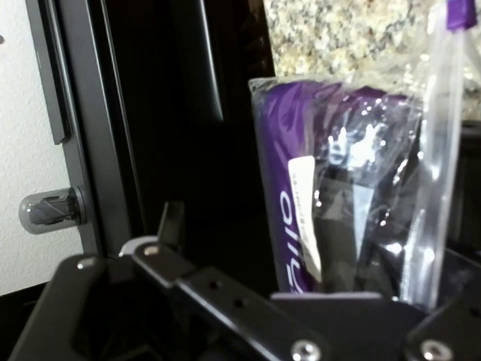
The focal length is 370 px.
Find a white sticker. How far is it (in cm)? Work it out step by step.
Location: (301, 164)
Edge pixels: (300, 157), (308, 271)
Span in the image = √((308 − 300)² + (271 − 157)²) = 114 px
Real span ≈ 5.5 cm
Distance = focal length × real span ÷ span in the image = 370 × 5.5 ÷ 114 = 17.9 cm
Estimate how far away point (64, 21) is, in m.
1.037
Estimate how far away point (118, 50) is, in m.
0.976
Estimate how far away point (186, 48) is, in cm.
104.3
